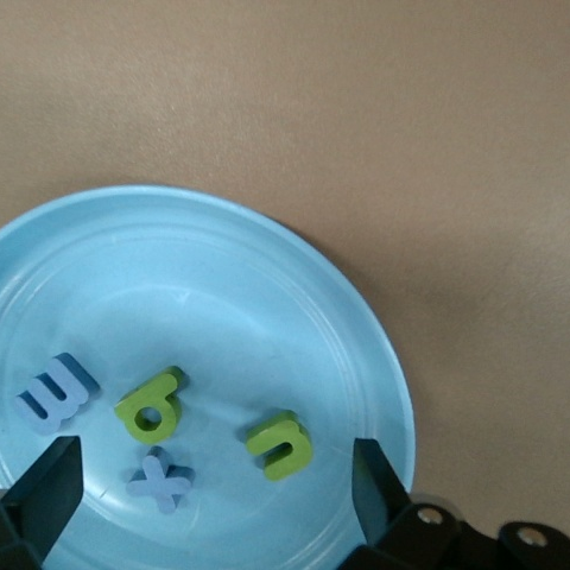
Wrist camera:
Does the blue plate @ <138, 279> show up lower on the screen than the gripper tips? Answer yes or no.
no
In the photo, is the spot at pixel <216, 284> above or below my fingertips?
above
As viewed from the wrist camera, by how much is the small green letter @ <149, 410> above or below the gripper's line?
0.3 in up
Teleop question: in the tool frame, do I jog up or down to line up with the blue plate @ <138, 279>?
up
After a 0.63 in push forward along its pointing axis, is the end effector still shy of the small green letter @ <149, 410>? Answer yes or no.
yes
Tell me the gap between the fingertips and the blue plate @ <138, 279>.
3.1 in
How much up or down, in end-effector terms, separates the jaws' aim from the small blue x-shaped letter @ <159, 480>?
0.9 in down
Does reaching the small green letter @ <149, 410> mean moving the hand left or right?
left
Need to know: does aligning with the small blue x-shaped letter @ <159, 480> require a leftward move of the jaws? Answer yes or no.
yes
